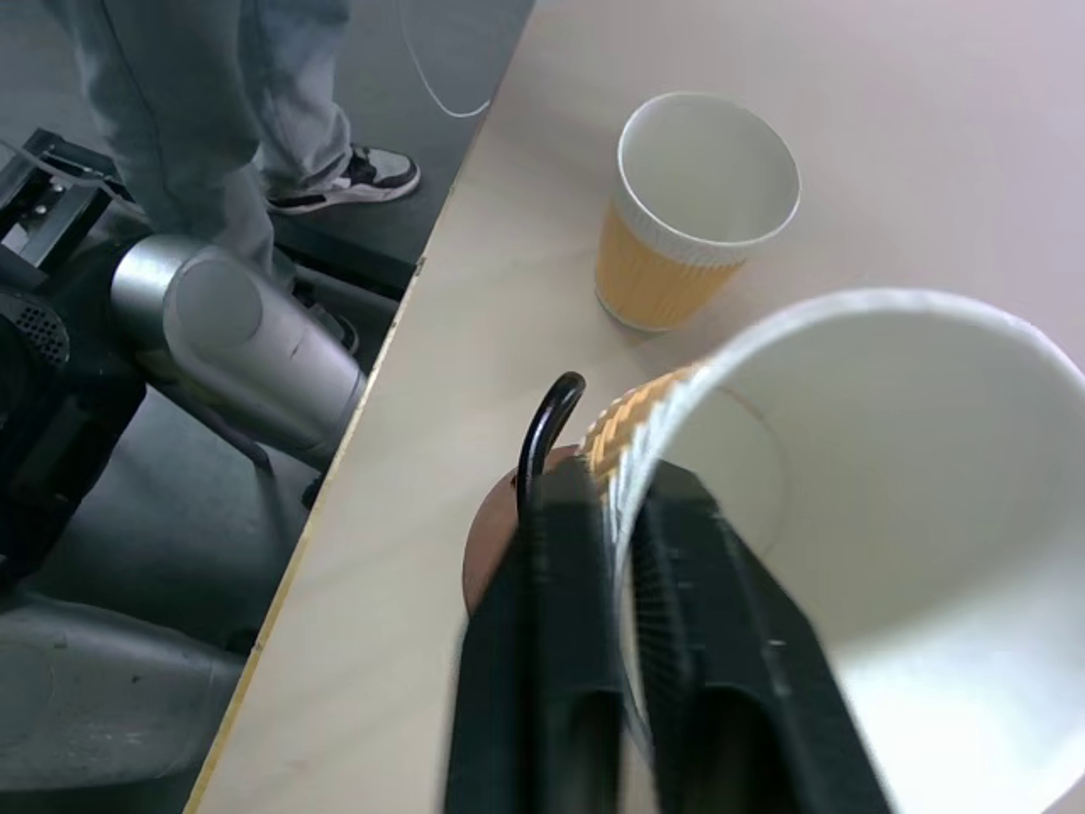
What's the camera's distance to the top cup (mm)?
292 mm
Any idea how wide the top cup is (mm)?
92 mm
